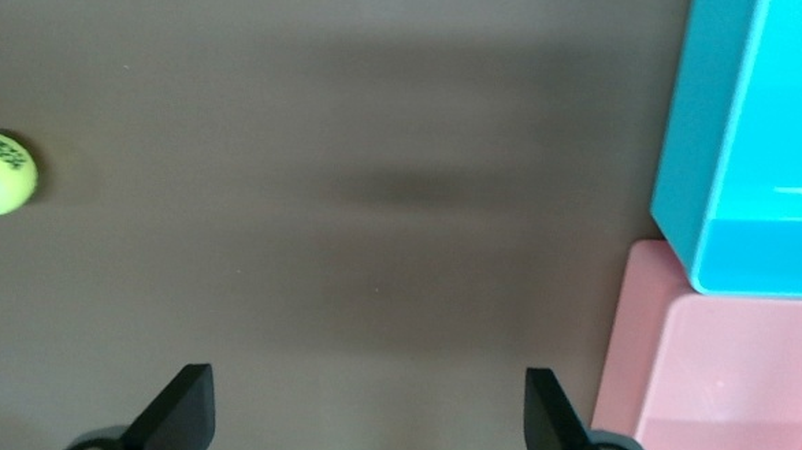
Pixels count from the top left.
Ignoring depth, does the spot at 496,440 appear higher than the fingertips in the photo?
No.
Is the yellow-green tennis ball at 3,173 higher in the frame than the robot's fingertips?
Yes.
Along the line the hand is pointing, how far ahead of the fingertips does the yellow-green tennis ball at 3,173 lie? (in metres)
Around 0.244 m forward.
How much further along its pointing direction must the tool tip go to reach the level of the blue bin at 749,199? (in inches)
Approximately 10.9 in.
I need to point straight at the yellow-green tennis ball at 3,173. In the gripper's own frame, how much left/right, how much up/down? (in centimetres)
Aligning the claw with the yellow-green tennis ball at 3,173 in the gripper's own frame takes 29.5 cm left and 4.4 cm up.
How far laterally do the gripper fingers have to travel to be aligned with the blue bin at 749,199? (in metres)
0.298 m right, more or less.
